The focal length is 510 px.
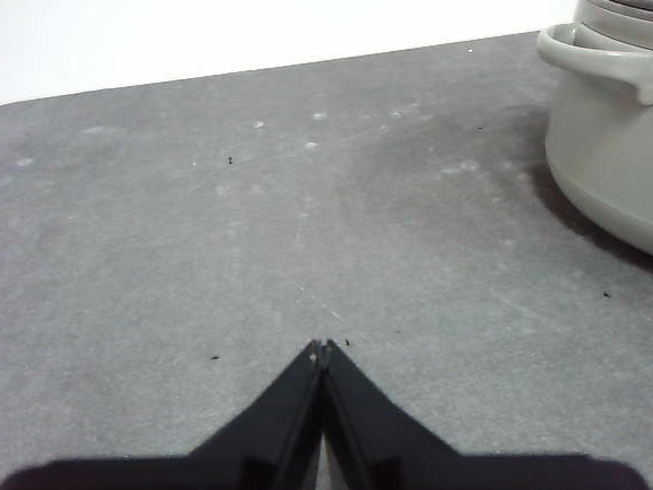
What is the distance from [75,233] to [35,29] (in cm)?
40.3

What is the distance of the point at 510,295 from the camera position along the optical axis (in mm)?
294

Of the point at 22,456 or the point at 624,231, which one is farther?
the point at 624,231

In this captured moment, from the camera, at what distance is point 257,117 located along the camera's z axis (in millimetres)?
560

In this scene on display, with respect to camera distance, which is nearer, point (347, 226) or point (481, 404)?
point (481, 404)

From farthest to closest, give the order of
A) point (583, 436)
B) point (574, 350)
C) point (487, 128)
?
point (487, 128) > point (574, 350) > point (583, 436)

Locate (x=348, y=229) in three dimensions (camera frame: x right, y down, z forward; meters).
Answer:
(0.016, -0.011, 0.365)

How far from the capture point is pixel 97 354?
0.932 ft

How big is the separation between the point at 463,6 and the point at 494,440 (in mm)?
630

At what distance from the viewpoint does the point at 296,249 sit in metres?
0.35

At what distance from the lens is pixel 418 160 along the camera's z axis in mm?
442

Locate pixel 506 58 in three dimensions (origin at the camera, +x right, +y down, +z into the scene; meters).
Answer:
(0.221, -0.229, 0.639)

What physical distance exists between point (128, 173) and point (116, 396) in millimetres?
265

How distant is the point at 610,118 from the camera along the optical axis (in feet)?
0.91

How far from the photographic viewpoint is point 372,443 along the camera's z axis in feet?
0.27

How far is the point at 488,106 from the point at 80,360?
1.416 feet

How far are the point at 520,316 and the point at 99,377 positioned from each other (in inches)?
8.95

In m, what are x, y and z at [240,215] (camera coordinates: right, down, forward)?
(-0.066, -0.023, 0.393)

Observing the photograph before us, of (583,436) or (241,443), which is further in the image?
(583,436)

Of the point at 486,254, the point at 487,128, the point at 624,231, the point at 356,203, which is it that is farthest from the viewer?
the point at 487,128

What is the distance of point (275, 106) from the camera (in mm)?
578

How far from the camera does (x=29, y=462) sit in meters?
0.23

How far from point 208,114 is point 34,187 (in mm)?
197
